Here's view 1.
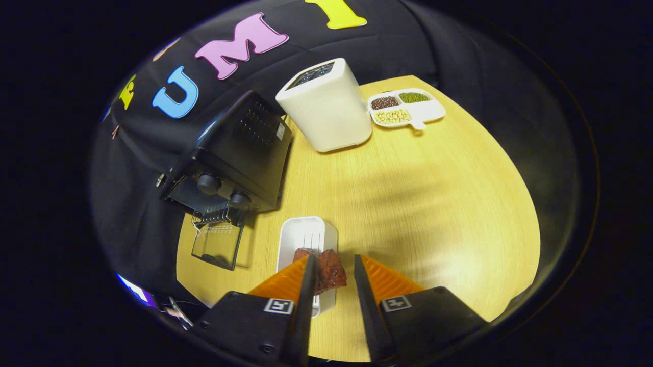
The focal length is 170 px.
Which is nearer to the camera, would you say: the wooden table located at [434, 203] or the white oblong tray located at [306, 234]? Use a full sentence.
Of the two, the wooden table located at [434, 203] and the white oblong tray located at [306, 234], the one nearest the camera is the wooden table.

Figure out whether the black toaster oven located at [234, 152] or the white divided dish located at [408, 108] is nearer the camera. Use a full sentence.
Between the white divided dish located at [408, 108] and the black toaster oven located at [234, 152], the lens is nearest to the black toaster oven.

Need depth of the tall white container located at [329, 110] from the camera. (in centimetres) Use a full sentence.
The camera sees the tall white container located at [329, 110] at a depth of 22.7 centimeters.

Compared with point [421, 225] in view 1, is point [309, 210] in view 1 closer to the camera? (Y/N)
N

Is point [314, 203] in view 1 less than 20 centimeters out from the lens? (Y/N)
N

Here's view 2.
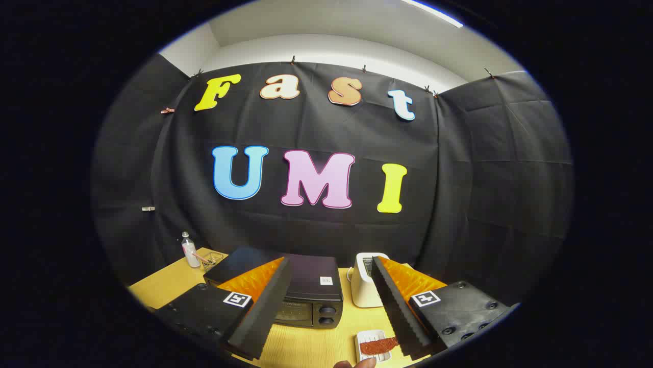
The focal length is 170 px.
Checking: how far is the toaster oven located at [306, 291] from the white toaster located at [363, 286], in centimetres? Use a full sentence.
Going straight from the toaster oven located at [306, 291] to the white toaster located at [363, 286] covers 19.0 centimeters.

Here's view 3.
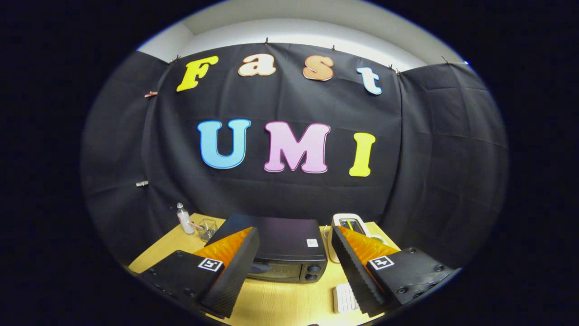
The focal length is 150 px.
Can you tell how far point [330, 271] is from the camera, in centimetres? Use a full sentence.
Point [330, 271] sits 39.2 centimeters from the camera.

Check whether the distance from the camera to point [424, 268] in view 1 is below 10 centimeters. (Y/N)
N

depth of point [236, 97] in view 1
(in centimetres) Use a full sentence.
Along the camera's viewing axis, point [236, 97] in view 1 is 52.8 centimeters out.

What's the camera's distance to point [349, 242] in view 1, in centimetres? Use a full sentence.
From where the picture was taken, point [349, 242] in view 1 is about 22.1 centimeters away.

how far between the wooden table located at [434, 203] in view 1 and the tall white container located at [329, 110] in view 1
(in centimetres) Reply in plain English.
Straight-line distance, the wooden table located at [434, 203] in view 1 to the tall white container located at [329, 110] in view 1: 21.4 centimeters.

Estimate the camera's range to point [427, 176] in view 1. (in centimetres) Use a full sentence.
The distance from the camera to point [427, 176] in view 1 is 21.4 centimeters.

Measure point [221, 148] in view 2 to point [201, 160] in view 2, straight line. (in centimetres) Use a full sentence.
Measured point to point, point [221, 148] in view 2 and point [201, 160] in view 2 are 15.3 centimeters apart.

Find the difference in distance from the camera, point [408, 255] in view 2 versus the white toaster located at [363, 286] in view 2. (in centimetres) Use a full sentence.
Relative to the camera, point [408, 255] in view 2 is deeper than the white toaster located at [363, 286] in view 2 by 51.2 centimeters.

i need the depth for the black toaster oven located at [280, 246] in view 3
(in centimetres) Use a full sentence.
The range from the camera to the black toaster oven located at [280, 246] in view 3 is 32.5 centimeters.

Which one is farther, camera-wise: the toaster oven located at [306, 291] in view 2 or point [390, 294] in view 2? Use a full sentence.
Between the toaster oven located at [306, 291] in view 2 and point [390, 294] in view 2, the one lying at greater depth is the toaster oven located at [306, 291] in view 2.

